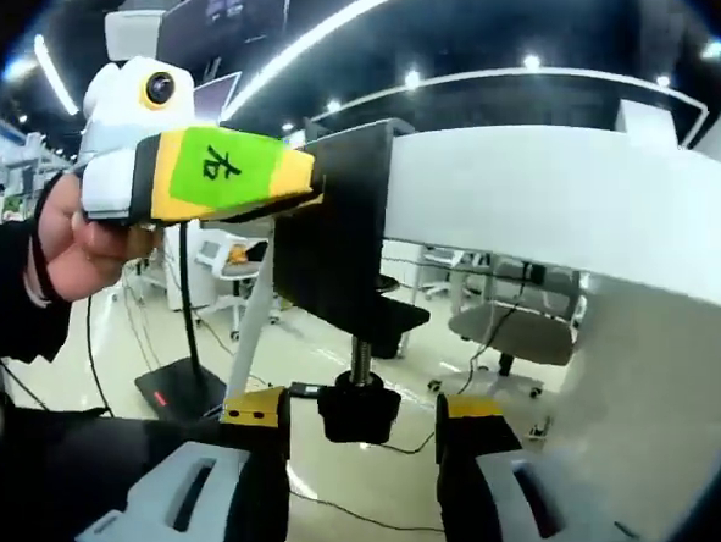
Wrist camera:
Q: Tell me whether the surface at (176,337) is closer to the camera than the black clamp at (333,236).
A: No
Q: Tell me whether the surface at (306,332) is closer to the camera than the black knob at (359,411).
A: No
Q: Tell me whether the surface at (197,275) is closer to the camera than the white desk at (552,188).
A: No
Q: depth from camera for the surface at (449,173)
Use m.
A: 0.046 meters
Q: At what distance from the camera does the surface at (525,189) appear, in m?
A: 0.041 meters
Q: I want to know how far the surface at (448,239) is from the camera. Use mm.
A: 48 millimeters
